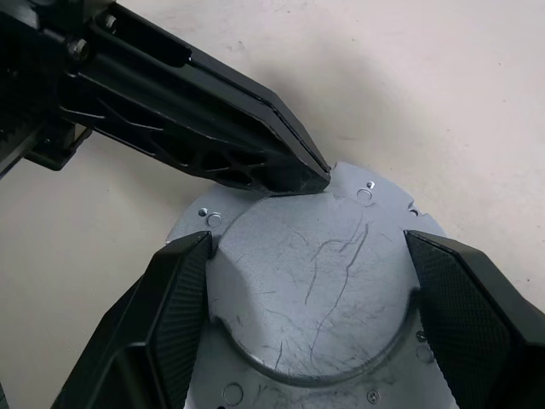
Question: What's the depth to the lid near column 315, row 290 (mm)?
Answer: 91 mm

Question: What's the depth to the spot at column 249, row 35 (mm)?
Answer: 198 mm

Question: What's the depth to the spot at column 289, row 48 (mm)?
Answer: 193 mm

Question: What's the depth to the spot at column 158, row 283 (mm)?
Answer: 68 mm

